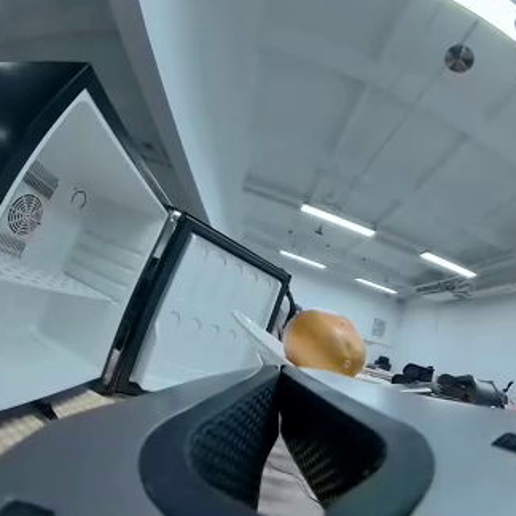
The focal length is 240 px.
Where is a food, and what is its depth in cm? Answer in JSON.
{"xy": [327, 341], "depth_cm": 19.5}
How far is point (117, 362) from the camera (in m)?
0.47
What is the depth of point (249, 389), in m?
0.09
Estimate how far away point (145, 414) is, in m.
0.06
